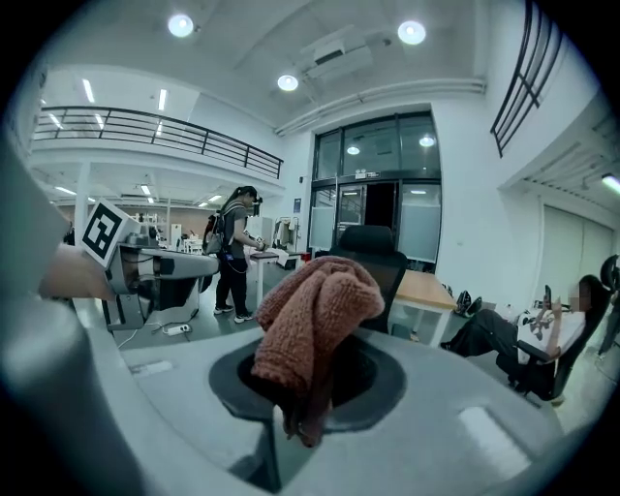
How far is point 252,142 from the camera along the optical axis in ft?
11.89

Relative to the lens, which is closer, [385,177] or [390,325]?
[390,325]

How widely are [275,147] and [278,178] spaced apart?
1.10 meters

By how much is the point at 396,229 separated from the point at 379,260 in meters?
2.66

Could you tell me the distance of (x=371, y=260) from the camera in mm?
861

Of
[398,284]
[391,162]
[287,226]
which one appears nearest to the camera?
[398,284]

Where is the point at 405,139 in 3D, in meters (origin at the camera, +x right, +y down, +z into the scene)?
(2.280, -2.718, 2.697)

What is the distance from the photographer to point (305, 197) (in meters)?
4.13

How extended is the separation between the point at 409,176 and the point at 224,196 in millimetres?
5618

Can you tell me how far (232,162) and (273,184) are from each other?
138.0 cm

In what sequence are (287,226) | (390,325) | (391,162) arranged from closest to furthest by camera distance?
(390,325) < (391,162) < (287,226)

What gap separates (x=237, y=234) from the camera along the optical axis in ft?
4.67

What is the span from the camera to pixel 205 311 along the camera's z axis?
5.102 ft

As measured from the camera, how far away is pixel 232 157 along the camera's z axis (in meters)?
3.29

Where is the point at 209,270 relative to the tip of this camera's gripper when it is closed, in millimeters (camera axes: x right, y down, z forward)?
(-136, -26, 75)

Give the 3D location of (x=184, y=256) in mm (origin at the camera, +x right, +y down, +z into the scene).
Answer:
(-162, 6, 154)

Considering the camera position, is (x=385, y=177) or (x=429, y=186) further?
(x=385, y=177)

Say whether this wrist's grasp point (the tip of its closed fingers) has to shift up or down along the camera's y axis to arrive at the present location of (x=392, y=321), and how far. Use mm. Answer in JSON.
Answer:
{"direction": "down", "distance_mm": 873}

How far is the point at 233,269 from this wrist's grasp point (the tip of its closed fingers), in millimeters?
1635

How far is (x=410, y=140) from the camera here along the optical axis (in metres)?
2.63

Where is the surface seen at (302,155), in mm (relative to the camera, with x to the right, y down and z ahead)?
(-274, -3006, 4101)

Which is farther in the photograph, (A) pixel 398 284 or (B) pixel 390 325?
(B) pixel 390 325

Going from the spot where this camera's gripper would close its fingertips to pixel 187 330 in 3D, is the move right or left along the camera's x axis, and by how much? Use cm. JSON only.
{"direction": "left", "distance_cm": 125.6}

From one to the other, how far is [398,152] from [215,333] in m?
4.72

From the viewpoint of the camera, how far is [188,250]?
16.467 ft

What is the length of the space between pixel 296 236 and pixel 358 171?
2419 millimetres

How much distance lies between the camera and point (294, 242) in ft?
13.82
